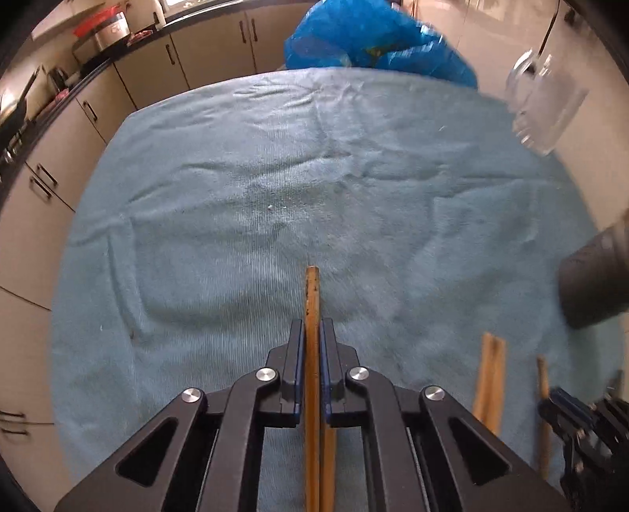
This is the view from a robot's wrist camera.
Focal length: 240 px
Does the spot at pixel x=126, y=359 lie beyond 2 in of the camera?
yes

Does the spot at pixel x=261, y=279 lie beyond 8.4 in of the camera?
no

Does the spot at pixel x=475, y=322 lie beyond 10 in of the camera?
no

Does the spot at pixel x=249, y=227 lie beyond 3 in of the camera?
yes

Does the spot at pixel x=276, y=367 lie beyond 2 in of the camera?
yes

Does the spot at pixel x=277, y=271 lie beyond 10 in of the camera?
no

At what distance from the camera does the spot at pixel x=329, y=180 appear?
6.9 in

